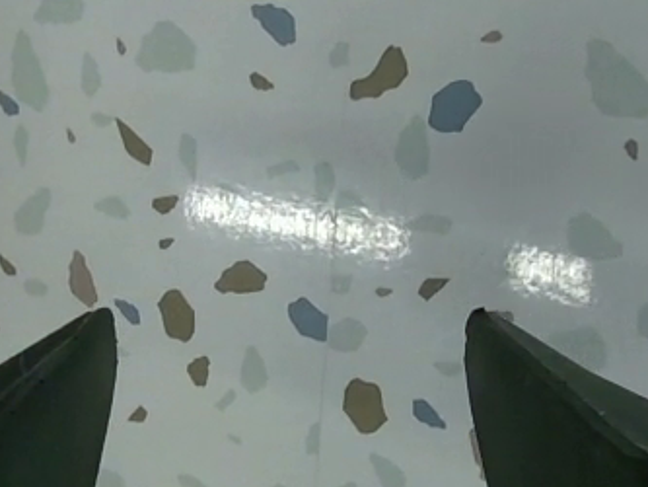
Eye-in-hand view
- What's the z-distance of the spot at (96, 283) from the camera?
- Its depth is about 10.7 in.
- nearer the camera? the spot at (228, 310) or the spot at (571, 215)
- It's the spot at (571, 215).
- What's the distance between the spot at (571, 215) and the spot at (96, 283)?
- About 6.4 in, straight-line.
- From the spot at (183, 69), how far is the spot at (144, 299)?
- Approximately 3.2 in.
- From this vantage point, how far off is the spot at (623, 119)?
- Its depth is about 7.6 in.
- What depth does the camera see the spot at (144, 299) at?
- Maybe 10.5 in.
